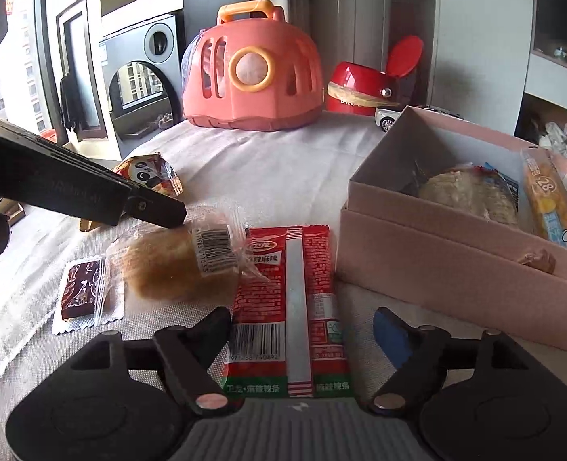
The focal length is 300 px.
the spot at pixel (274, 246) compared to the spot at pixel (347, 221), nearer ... spot at pixel (347, 221)
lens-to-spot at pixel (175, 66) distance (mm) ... 1072
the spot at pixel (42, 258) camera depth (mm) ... 213
